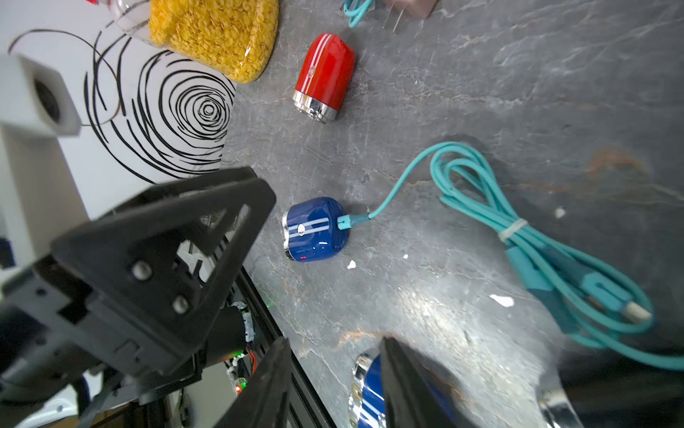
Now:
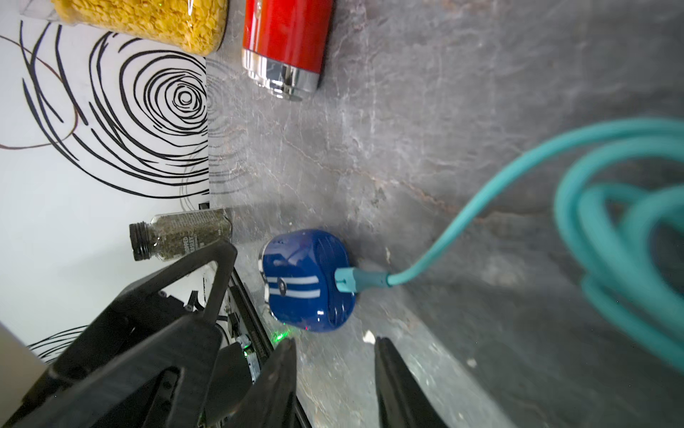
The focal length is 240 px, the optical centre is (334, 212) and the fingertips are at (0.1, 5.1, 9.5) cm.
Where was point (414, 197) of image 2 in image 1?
[384, 177]
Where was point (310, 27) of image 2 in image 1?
[337, 88]
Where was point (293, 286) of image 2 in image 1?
[310, 226]
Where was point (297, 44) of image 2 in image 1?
[329, 94]
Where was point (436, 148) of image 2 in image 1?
[396, 153]
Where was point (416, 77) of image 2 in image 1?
[389, 121]
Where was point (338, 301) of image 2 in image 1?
[338, 235]
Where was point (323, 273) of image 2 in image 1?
[331, 217]
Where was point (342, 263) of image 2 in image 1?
[341, 215]
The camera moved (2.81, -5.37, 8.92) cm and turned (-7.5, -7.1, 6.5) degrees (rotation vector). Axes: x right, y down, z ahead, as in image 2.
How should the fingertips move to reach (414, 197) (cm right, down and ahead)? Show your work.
Match in image 1: (384, 177)
Lens distortion: small
Corrected for the turn = (384, 177) rotated by (7.5, 7.1, -6.5) degrees = (412, 135)
Parallax in y = 135 - 197 = -62 px
Pixels from centre = 135 - 212 = -77 px
Depth = (focal length * move down - pixels from centre * move ahead) / parallax = (240 * (-5.37) - (-77) * 8.92) / (-62) = (-1288.8 - (-686.84)) / (-62) = -601.96 / (-62) = 9.7 cm
Right of the camera = (x - centre x) * depth / focal length = (414 - 334) * 9.7 / 240 = 3.2 cm
Down from the camera = (y - centre y) * depth / focal length = (197 - 212) * 9.7 / 240 = -0.6 cm
Offset = (right, down, depth) - fingertips = (3.2, -0.6, 9.7) - (0.1, 5.1, 9.5) = (3.1, -5.7, 0.2) cm
If I closed now, would that point be between the fingertips? no
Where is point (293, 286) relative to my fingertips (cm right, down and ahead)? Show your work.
Match in image 1: (310, 226)
Lens distortion: small
Corrected for the turn = (310, 226) rotated by (7.5, 7.1, -6.5) degrees = (340, 196)
Parallax in y = 196 - 286 = -90 px
Pixels from centre = 196 - 212 = -16 px
Depth = (focal length * move down - pixels from centre * move ahead) / parallax = (240 * (-5.37) - (-16) * 8.92) / (-90) = (-1288.8 - (-142.72)) / (-90) = -1146.08 / (-90) = 12.7 cm
Right of the camera: about -2.2 cm
Down from the camera: about 3.7 cm
Offset = (right, down, depth) - fingertips = (-2.2, 3.7, 12.7) - (0.1, 5.1, 9.5) = (-2.3, -1.4, 3.2) cm
If I closed now, would that point be between the fingertips? no
